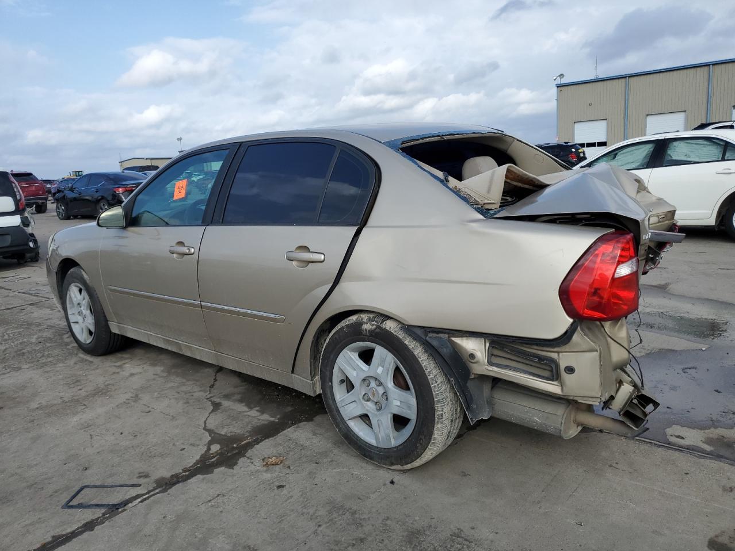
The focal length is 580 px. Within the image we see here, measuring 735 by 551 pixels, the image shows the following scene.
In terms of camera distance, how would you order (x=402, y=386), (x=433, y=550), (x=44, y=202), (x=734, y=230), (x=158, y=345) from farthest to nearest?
(x=44, y=202) → (x=734, y=230) → (x=158, y=345) → (x=402, y=386) → (x=433, y=550)

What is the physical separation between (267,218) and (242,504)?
1457 mm

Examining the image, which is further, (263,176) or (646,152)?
(646,152)

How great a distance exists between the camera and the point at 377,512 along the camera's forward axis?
2471 mm

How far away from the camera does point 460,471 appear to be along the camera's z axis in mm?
2754

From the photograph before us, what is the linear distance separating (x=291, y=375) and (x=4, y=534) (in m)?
1.44

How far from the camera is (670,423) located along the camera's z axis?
3.10 meters

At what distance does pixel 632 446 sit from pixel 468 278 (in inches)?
53.5

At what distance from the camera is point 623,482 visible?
2.60 meters

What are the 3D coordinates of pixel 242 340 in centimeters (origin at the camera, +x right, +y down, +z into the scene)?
(-73, 37, 333)

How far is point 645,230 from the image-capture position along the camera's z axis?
2402 mm

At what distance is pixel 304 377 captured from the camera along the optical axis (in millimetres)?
3076

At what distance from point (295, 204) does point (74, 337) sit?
2897mm

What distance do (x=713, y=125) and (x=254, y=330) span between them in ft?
55.0

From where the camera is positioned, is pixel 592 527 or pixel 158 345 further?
pixel 158 345

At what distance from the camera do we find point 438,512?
8.02ft

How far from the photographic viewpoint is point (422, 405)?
2537 mm

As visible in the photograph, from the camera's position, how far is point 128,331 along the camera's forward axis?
169 inches

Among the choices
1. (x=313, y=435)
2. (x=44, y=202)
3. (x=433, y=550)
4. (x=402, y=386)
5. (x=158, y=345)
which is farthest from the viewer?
(x=44, y=202)

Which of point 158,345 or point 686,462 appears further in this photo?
point 158,345

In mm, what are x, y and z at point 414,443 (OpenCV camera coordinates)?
(214, 760, 2613)

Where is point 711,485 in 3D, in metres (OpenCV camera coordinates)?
(1.51, 0.92, 2.53)

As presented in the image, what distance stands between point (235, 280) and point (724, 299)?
462 cm
